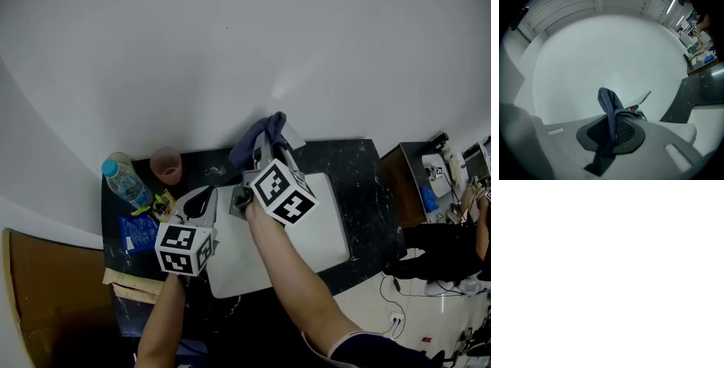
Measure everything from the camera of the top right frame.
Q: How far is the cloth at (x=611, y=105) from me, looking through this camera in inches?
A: 3.9 inches.
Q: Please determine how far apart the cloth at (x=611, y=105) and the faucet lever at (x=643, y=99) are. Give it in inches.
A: 7.0 inches.
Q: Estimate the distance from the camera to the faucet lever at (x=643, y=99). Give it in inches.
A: 8.3 inches.
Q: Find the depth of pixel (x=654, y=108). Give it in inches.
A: 8.0 inches.
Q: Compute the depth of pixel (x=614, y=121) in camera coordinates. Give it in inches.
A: 3.5 inches.
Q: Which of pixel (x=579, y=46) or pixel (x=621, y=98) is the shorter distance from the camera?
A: Pixel (x=621, y=98).
